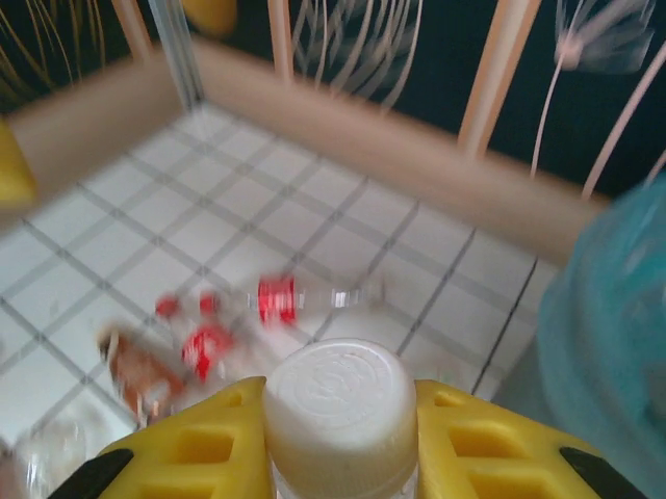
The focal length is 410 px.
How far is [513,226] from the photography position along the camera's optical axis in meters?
0.647

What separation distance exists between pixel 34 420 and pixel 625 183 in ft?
2.513

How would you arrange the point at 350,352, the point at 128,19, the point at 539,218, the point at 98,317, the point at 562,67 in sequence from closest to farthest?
the point at 350,352 → the point at 562,67 → the point at 98,317 → the point at 539,218 → the point at 128,19

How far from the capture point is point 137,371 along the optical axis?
17.80 inches

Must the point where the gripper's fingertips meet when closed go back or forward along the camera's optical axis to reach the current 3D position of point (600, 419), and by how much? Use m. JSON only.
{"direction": "forward", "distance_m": 0.125}

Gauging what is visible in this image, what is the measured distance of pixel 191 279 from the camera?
1.949 feet

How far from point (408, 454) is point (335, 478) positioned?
0.047ft

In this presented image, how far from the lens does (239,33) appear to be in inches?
28.21

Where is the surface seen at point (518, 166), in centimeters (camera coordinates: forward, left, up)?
(57.6, -26.2, 12.3)

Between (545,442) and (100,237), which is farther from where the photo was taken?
(100,237)

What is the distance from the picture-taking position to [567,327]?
0.255m

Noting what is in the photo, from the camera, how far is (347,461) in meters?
0.072

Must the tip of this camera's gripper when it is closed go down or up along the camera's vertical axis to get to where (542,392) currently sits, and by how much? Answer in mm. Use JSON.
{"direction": "down", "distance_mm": 65}

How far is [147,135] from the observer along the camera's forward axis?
2.602 ft

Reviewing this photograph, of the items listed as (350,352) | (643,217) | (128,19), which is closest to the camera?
(350,352)

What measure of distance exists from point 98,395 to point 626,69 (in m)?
0.699

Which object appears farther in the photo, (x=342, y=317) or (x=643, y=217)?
(x=342, y=317)

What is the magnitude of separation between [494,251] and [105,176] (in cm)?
67.1

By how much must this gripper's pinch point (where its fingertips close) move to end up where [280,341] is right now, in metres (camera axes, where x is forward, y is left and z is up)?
(0.445, 0.070, -0.080)

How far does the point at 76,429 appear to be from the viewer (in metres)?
0.470

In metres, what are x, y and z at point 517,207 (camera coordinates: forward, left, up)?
(0.621, -0.281, 0.071)

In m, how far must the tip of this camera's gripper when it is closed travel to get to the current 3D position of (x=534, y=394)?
0.280

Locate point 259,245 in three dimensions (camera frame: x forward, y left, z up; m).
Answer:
(0.631, 0.112, 0.012)

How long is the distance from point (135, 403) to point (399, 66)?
0.544 m

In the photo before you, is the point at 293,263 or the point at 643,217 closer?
the point at 643,217

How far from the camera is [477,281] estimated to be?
0.594 m

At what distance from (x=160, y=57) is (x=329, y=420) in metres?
0.906
